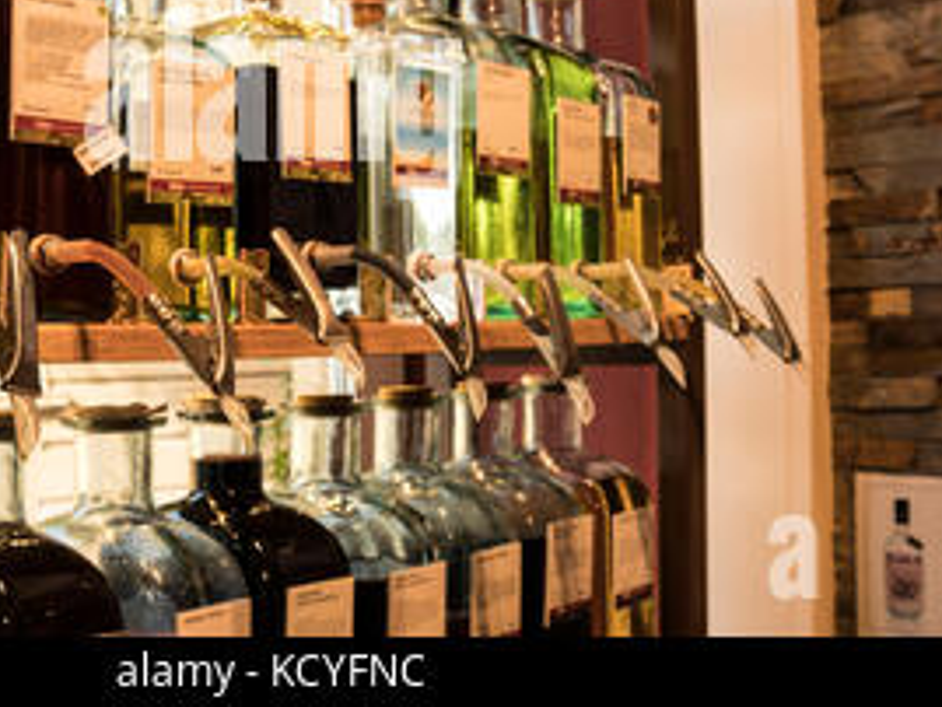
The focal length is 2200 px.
> What's the depth of the metal lid on jar at column 110, row 418 in this frame?
5.0 ft
> I need the length of the metal lid on jar at column 110, row 418.
0.2 ft
